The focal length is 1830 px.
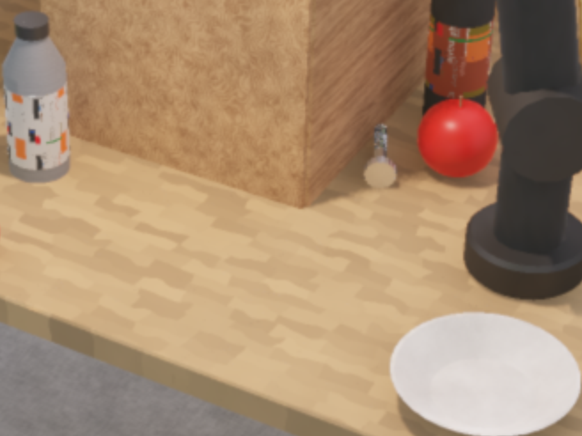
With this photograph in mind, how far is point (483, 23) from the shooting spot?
1661 millimetres

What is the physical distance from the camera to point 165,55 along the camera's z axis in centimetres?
159.8

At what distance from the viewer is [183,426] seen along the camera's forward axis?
2.359 m

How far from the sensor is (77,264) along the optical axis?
154.1 centimetres

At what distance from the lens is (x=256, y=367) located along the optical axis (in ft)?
4.716

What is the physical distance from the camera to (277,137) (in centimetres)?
158.6

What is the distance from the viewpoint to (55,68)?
5.199 ft

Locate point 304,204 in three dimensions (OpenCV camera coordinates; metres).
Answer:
(0.012, -0.012, 1.618)

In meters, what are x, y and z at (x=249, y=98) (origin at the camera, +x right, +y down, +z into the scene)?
(-0.036, -0.104, 1.578)

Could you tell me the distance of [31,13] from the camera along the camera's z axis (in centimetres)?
158.1

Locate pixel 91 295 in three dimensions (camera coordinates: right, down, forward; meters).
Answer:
(-0.164, 0.063, 1.508)

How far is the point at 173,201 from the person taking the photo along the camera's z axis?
5.318 feet
